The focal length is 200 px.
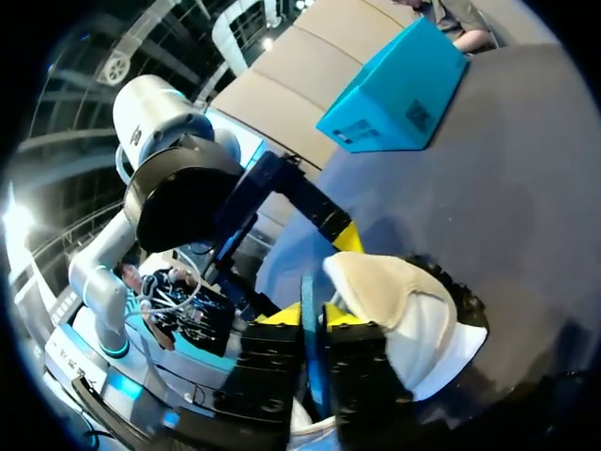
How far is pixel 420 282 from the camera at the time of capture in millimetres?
87

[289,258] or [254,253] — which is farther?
[254,253]

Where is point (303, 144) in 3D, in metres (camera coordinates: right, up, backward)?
(-0.098, 0.838, -1.780)

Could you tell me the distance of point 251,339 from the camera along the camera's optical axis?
7.0cm

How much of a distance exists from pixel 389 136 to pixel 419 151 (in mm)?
63

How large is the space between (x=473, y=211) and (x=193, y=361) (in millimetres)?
2613

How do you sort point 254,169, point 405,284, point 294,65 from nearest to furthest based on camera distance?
1. point 405,284
2. point 254,169
3. point 294,65

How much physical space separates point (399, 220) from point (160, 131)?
289mm

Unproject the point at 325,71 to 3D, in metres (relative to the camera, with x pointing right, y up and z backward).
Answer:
(0.125, 1.744, -1.649)

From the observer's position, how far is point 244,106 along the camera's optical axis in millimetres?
1550

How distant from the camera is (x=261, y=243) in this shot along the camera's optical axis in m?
2.185

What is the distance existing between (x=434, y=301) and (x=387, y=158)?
1.120 ft

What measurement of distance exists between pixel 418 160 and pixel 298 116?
182.7 cm

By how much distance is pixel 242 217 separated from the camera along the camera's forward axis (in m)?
0.139

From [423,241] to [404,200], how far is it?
0.084 metres

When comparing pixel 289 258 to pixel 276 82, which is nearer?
pixel 289 258

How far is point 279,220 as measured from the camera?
207.8cm

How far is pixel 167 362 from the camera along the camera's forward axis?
1398 millimetres

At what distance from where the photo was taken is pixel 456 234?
0.157 m

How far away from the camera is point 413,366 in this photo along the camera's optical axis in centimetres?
7.6

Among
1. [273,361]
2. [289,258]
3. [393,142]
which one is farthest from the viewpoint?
[289,258]

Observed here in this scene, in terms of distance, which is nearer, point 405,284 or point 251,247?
point 405,284

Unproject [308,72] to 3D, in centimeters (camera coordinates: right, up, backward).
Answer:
(-6.0, 171.3, -163.8)
